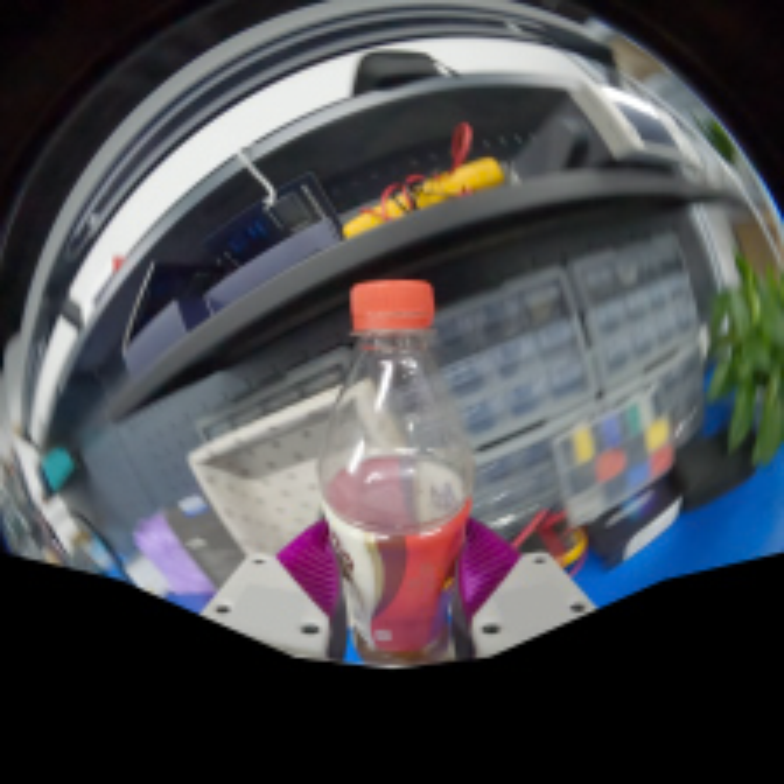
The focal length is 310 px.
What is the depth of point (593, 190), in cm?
17.8
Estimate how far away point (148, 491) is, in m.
0.700
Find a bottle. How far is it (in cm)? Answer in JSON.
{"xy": [397, 467], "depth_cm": 8.8}
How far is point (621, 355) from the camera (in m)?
0.332
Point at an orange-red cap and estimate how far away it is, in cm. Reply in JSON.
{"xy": [379, 302], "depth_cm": 9.0}
